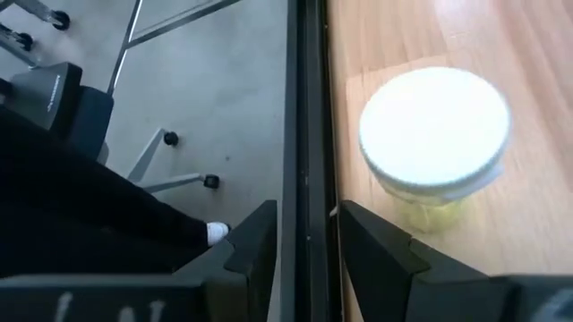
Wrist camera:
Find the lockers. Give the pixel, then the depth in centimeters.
Not found
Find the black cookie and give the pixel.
No black cookie in this image
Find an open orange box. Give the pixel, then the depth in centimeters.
Can't see any open orange box
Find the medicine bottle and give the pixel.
(437,125)
